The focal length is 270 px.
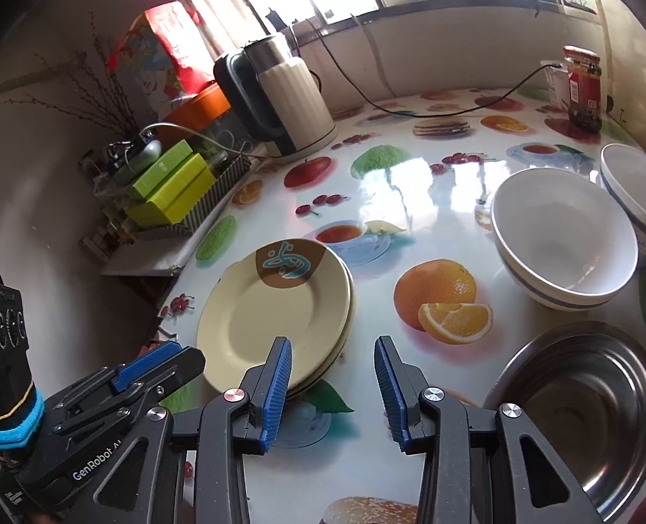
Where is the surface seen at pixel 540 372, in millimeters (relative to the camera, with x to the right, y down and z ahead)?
(115, 57, 96)

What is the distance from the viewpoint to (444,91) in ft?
1.502

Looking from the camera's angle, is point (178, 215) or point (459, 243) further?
point (178, 215)

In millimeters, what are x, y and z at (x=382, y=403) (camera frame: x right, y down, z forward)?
(38, 92, 153)

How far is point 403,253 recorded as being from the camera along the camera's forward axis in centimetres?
22.5

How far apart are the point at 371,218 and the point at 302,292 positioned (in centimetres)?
11.4

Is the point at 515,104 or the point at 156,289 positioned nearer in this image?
the point at 515,104

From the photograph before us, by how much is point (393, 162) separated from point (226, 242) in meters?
0.261

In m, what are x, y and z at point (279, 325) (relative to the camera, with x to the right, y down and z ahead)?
(-0.035, 0.051, 0.207)

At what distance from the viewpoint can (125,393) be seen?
97 mm

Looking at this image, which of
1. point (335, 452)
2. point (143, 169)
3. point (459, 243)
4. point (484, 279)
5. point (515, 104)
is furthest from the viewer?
point (143, 169)

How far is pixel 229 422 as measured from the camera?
0.206 ft

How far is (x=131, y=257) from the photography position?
2.001ft

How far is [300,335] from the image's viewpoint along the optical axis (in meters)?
0.191

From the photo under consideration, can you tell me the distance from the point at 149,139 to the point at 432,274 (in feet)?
1.949

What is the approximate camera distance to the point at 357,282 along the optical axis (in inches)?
8.90

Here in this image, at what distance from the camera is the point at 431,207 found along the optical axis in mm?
247

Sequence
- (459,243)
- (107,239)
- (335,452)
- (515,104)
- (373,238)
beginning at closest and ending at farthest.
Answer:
(335,452) → (459,243) → (373,238) → (515,104) → (107,239)

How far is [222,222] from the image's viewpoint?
0.418 m

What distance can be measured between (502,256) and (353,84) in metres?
0.575

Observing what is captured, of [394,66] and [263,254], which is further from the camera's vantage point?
[394,66]

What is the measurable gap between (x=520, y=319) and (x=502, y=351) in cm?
2.8

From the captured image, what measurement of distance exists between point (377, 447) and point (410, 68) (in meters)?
0.655
